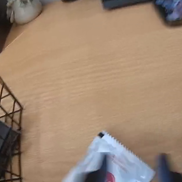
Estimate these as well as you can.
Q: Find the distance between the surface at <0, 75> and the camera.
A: approximately 11.3 inches
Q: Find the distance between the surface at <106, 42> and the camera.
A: approximately 9.6 inches
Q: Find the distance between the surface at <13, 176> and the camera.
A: approximately 6.8 inches
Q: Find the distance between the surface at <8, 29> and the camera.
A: approximately 15.0 inches
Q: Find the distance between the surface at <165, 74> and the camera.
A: approximately 7.2 inches
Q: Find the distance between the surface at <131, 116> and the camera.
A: approximately 6.6 inches
